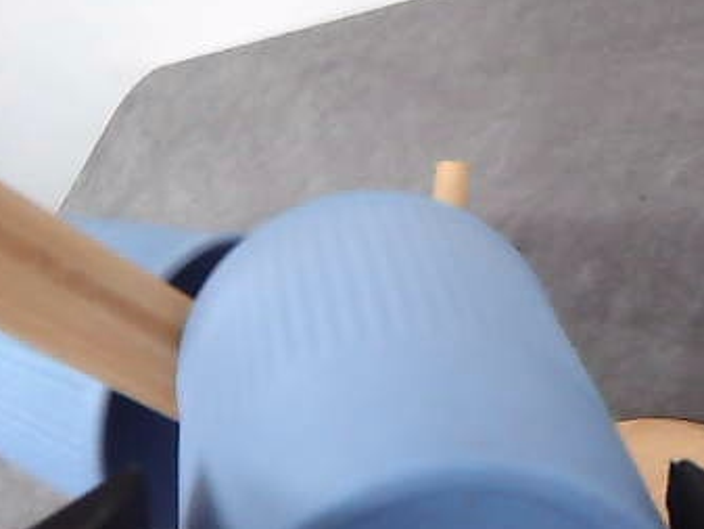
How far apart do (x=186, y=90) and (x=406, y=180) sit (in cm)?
36.2

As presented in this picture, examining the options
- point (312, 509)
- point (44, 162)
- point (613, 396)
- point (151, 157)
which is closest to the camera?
point (312, 509)

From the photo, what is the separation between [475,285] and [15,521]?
63.6 centimetres

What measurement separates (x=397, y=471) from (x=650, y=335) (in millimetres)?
334

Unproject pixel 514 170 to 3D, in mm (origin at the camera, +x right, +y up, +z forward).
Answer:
(89, 51, 509)

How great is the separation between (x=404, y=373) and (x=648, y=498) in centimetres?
2.9

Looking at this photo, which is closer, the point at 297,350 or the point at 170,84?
the point at 297,350

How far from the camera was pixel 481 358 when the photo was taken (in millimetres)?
104

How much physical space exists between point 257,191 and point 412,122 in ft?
0.47

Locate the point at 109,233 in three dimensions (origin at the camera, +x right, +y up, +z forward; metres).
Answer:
(-0.062, 0.008, 0.245)

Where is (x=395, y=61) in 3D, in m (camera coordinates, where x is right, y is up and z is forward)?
(0.030, 0.139, 0.647)

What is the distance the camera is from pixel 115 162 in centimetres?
88.9

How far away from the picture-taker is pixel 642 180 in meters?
0.44

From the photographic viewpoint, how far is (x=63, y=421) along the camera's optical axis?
0.23 m

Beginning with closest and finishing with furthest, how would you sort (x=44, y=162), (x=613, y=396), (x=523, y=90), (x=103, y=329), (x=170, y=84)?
(x=103, y=329), (x=613, y=396), (x=523, y=90), (x=170, y=84), (x=44, y=162)

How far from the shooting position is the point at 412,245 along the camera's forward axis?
5.03 inches

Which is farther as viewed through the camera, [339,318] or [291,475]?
[339,318]

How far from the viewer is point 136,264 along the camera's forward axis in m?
0.20

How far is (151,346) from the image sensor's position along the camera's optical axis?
0.651 ft

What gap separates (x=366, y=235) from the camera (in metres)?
0.13

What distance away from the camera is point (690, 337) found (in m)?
0.38

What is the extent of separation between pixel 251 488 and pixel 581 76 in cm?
45.5

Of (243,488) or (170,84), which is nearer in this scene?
(243,488)
